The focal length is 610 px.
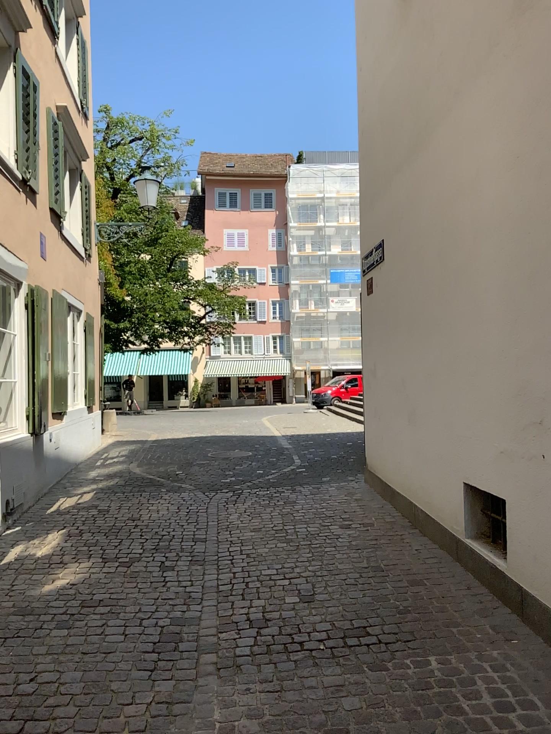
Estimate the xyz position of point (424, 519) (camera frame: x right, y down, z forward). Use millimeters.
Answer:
(1191, 1241, 4938)

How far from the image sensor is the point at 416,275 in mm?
4957

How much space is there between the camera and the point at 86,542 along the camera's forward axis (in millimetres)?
4969

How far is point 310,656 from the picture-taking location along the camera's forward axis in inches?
117

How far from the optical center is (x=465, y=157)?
3.88 metres

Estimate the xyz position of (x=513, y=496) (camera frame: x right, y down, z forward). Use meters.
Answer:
(1.28, 0.71, 3.32)

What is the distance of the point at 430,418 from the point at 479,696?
2359 millimetres

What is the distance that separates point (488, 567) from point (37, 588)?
284cm

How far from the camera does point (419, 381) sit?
4.97 metres

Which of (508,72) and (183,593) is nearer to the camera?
(508,72)

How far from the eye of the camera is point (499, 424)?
3510 millimetres

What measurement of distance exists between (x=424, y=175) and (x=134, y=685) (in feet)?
12.7

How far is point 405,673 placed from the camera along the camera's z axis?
2.77m

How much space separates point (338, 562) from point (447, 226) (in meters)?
2.45

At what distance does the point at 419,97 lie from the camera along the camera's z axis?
4.72m

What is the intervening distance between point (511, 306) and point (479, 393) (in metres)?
0.67

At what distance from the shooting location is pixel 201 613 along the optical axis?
3518 mm

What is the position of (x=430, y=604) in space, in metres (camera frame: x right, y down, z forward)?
(0.88, 1.37, 3.49)

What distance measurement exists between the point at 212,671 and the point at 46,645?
3.00ft
